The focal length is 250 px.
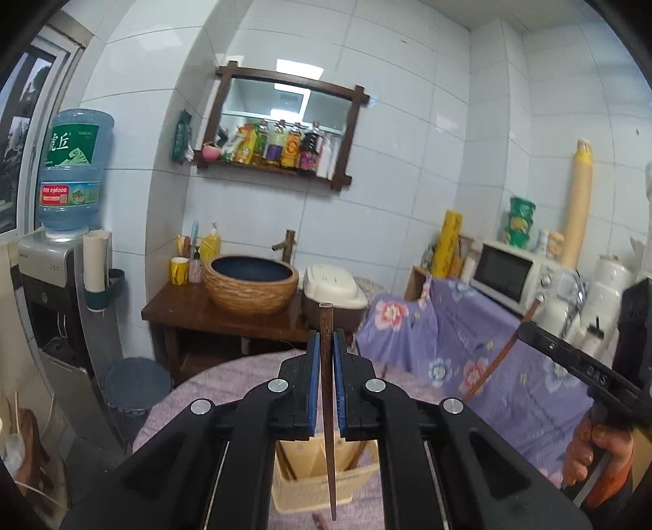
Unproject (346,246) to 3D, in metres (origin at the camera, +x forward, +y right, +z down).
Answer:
(1.298, 0.104, -0.143)

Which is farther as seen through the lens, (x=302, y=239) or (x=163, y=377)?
(x=302, y=239)

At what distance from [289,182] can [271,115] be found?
359 millimetres

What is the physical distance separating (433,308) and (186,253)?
1226 mm

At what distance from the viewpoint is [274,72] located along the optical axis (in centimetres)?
89.4

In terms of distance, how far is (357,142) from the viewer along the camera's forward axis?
3.729 ft

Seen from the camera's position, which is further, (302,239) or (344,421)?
(302,239)

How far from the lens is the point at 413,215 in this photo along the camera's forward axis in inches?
52.29

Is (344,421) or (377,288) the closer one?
(344,421)

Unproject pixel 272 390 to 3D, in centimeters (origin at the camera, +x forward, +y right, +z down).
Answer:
(7.6, -1.8, 3.9)

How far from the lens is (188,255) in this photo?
105.0cm

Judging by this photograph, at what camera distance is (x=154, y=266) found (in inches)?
31.44

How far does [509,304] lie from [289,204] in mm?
1095

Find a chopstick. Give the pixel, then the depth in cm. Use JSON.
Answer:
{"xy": [327, 391], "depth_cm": 11.3}

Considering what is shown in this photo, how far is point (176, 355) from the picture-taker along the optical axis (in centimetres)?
79.6

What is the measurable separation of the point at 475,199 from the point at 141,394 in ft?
5.880

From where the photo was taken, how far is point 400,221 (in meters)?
1.323

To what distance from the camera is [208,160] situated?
3.063 feet
